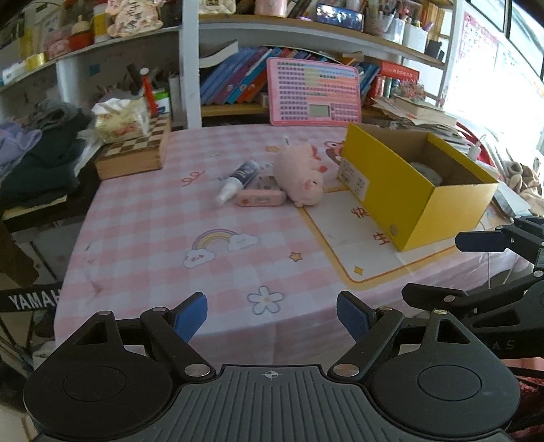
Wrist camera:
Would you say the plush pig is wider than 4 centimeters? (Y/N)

Y

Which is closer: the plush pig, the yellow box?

the yellow box

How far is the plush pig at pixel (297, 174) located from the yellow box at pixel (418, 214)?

about 18.6 centimeters

